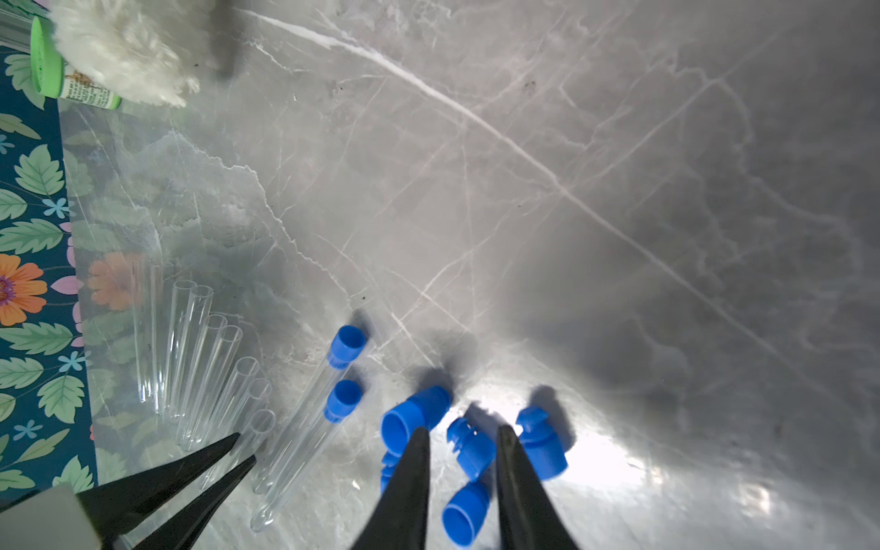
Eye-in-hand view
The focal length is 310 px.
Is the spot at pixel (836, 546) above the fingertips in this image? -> no
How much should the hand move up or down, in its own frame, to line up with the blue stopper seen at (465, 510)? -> down: 46 mm
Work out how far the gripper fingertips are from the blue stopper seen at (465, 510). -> 46 mm
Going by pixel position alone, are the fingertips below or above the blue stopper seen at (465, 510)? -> above
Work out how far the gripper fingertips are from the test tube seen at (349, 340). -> 87 mm
